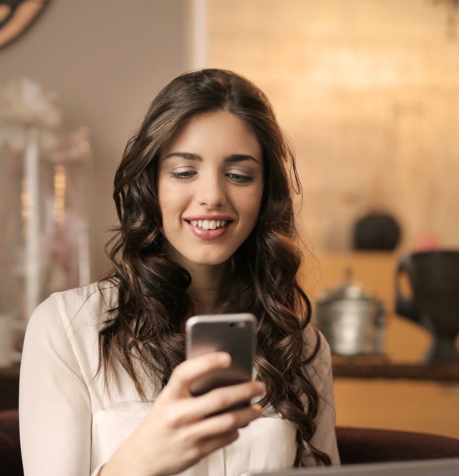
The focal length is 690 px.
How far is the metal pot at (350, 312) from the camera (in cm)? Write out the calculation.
Opposite edges: (350, 268), (350, 356)
Physical size: about 36.6 cm
Size in the image = 356 - 268 = 88 px
Depth = focal length * physical size / size in the image = 690 * 36.6 / 88 = 287.0 cm
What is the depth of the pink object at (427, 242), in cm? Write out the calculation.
Opposite edges: (415, 246), (438, 246)
Physical size: about 17.8 cm
Size in the image = 438 - 415 = 23 px
Depth = focal length * physical size / size in the image = 690 * 17.8 / 23 = 534.0 cm
